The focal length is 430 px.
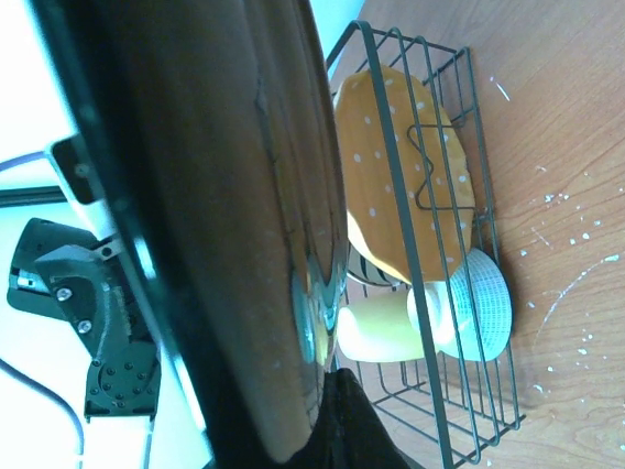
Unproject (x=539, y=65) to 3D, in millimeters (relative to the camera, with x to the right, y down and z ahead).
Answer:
(182, -135, 344)

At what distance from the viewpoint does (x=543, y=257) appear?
364mm

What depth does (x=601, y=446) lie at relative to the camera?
13.05 inches

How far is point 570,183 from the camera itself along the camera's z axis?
0.331 meters

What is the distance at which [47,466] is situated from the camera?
78.1 centimetres

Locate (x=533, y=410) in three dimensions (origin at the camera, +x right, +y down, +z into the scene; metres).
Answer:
(0.202, 0.161, 0.395)

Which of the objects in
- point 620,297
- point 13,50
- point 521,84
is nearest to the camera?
point 620,297

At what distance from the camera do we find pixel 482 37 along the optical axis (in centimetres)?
40.0

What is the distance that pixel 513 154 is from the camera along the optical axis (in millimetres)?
382

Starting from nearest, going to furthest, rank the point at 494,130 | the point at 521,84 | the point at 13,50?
the point at 521,84
the point at 494,130
the point at 13,50

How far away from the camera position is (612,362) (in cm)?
31.5

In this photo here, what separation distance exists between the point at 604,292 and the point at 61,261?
40.1cm

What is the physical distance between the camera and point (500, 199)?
0.404 metres

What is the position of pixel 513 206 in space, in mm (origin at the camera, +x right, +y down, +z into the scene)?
(181, -25, 389)

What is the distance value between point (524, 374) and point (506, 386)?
0.032 metres

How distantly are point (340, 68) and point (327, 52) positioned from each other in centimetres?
3.5

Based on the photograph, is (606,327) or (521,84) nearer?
(606,327)

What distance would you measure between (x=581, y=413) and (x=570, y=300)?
9.2 centimetres

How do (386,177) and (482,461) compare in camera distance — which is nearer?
(386,177)

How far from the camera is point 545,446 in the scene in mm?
385

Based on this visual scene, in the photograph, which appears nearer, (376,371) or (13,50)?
(13,50)

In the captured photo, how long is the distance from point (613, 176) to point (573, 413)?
19.4cm

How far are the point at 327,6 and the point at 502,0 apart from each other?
306 millimetres
